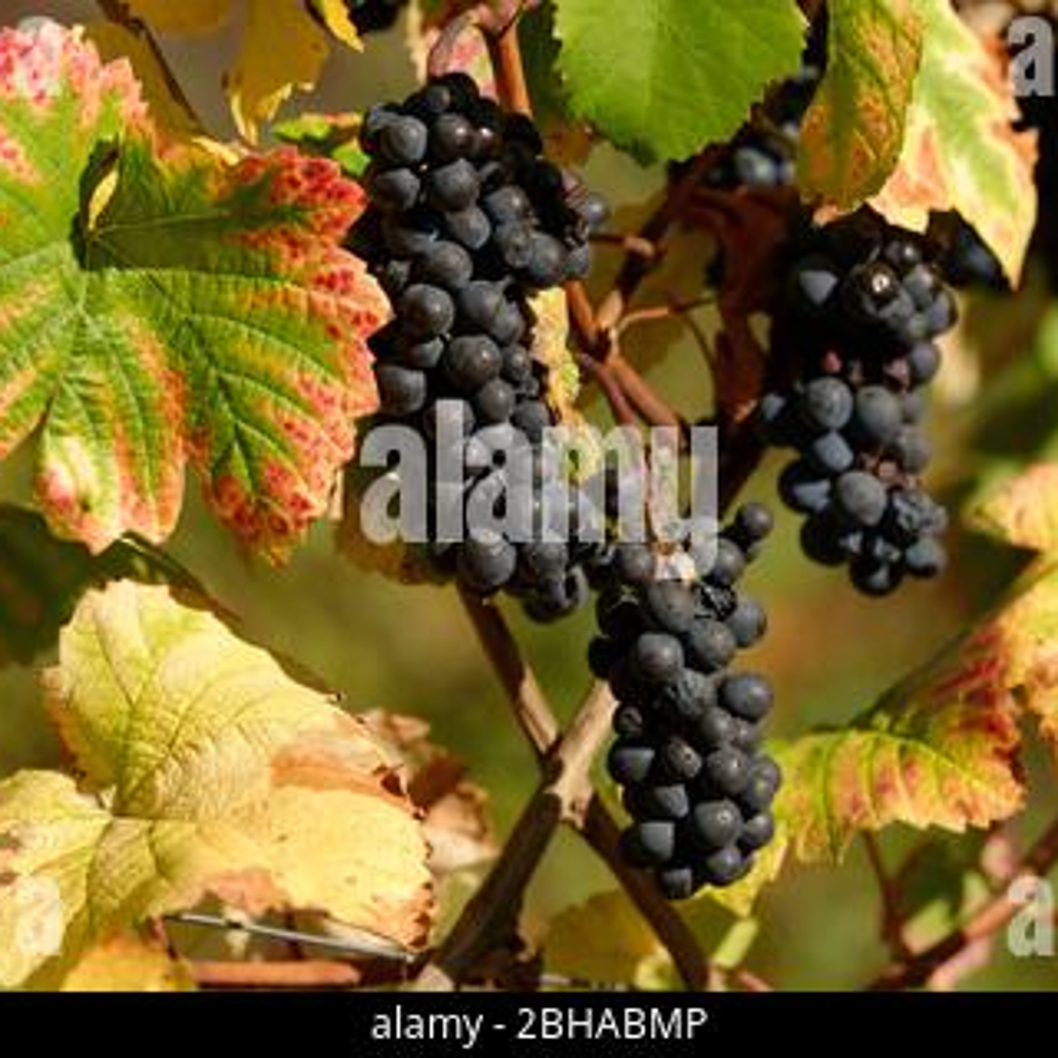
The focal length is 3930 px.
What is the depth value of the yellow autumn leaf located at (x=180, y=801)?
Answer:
95.6 cm
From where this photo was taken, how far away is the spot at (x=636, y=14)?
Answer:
95.9 cm
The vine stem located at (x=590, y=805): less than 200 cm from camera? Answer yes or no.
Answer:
Yes
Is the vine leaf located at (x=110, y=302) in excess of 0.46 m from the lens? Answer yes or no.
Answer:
Yes
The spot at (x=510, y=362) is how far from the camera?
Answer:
94.9 cm
